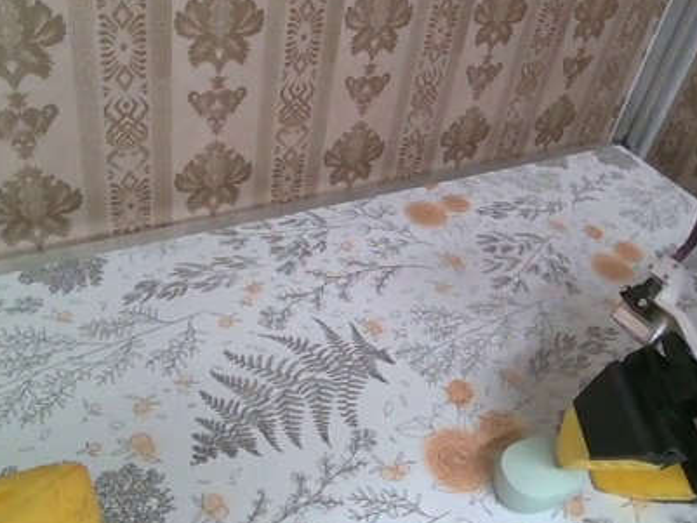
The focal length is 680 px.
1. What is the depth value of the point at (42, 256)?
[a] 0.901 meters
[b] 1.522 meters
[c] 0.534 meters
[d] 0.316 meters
c
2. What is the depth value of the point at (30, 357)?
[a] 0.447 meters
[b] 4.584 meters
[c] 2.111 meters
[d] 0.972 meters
a
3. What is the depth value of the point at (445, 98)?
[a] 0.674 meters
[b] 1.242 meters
a
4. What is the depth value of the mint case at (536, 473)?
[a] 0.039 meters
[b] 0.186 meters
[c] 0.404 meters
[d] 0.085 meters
c
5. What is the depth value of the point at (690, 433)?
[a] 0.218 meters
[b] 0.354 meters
b
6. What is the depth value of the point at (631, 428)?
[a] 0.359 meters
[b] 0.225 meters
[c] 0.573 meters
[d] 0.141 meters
a
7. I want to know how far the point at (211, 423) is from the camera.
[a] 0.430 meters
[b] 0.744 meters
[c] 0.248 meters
a
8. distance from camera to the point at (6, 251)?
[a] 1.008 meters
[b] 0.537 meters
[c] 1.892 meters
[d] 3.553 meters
b
